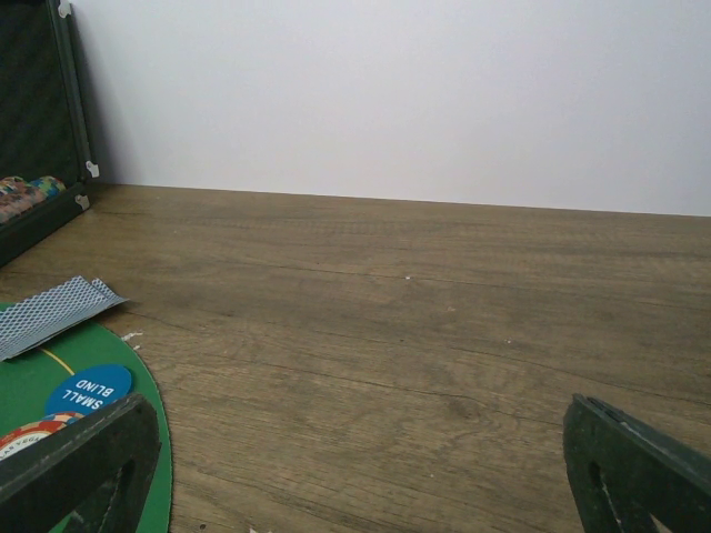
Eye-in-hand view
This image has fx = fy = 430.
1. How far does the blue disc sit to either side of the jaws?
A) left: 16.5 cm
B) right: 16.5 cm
A
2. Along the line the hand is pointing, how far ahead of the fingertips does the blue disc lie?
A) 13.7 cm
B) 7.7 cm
A
